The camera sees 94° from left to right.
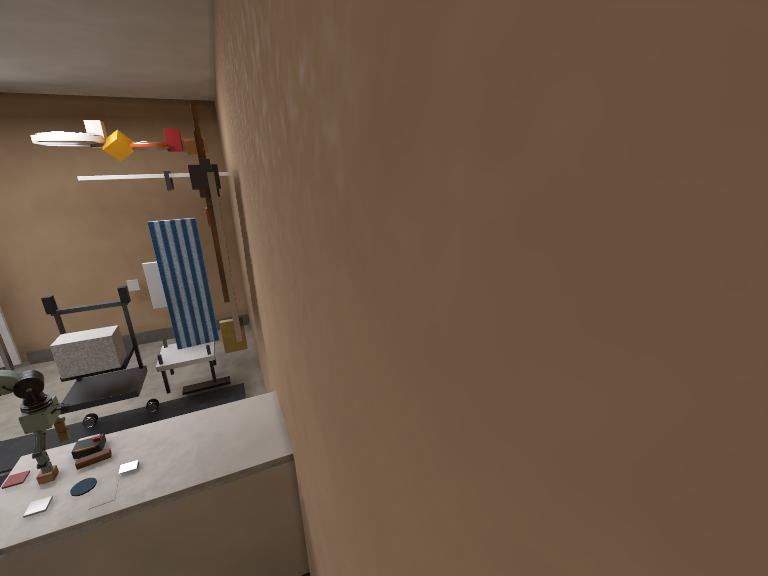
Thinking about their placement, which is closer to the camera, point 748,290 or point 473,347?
point 748,290

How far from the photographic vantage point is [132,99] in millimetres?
4154

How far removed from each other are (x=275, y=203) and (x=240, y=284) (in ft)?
15.280

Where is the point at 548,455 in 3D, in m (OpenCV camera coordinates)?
(0.084, 0.086, 0.183)

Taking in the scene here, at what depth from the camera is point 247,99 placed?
45.82 inches

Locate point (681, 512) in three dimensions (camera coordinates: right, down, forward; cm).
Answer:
(10.6, 8.0, 12.8)

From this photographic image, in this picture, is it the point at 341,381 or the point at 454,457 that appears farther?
the point at 341,381

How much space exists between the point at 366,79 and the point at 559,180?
22.9 centimetres

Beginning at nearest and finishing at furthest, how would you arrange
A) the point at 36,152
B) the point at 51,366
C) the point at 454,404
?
the point at 454,404, the point at 36,152, the point at 51,366

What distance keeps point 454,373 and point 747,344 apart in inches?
6.56

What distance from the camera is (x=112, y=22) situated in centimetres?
208.4

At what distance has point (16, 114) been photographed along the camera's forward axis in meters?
3.802

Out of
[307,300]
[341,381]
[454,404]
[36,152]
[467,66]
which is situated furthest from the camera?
[36,152]

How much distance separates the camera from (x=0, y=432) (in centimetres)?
321.3

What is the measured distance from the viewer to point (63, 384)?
3.924 m

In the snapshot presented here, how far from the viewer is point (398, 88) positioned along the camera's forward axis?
0.868 feet

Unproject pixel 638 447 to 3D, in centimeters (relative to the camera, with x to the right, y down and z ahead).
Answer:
(9.9, 6.2, 13.9)

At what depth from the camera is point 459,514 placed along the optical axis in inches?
11.04

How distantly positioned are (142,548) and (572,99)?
2.101 m

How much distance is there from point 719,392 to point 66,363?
364.9 centimetres

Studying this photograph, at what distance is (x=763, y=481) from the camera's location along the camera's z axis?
105 mm

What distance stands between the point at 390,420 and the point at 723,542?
0.984 feet

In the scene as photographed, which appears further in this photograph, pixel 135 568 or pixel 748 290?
pixel 135 568
